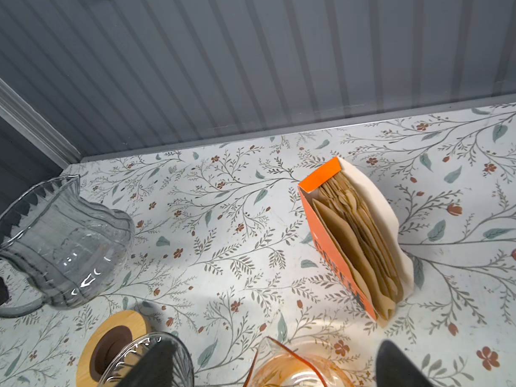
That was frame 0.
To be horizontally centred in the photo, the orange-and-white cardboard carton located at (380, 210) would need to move left.
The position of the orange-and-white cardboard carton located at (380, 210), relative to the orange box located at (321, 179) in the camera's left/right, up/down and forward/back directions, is 0.056 m to the right, 0.030 m down and 0.016 m back.
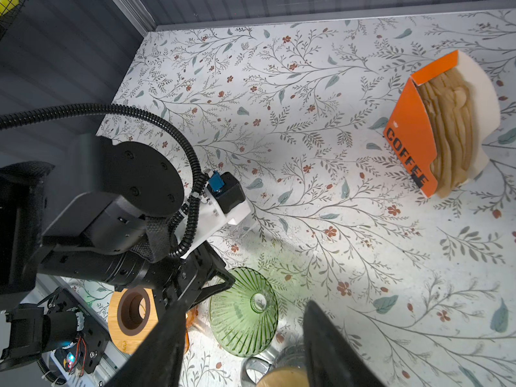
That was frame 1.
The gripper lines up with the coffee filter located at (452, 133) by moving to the right.
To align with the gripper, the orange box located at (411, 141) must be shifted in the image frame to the left.
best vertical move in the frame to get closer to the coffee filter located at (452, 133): up
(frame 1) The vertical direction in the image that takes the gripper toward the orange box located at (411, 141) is up.
